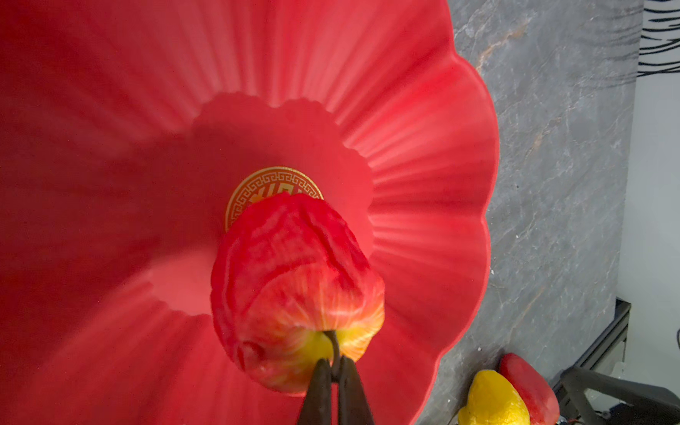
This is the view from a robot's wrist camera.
(1) What's the z-distance of the fruit bowl near <448, 179> from the camera, in centimetres? Round it. Number only.
Solution: 16
(2) Need depth of the gold emblem near <248, 187> from the camera. Report lengths in centimetres. Round it. Number only.
Solution: 14
(3) How far is the fruit bowl near <448, 179> to the red apple near <293, 283>, in centimetres? Round it. Number only.
Solution: 12
(4) Which sits in front relative to the camera, pixel <527, 118> or the red apple near <293, 283>?
Solution: red apple near <293, 283>
(5) Quick one: depth of pixel <188, 380>, in centimetres? Round it. Number only.
Solution: 12
(6) Pixel <148, 281> further away than pixel <389, 258>?
Solution: nope
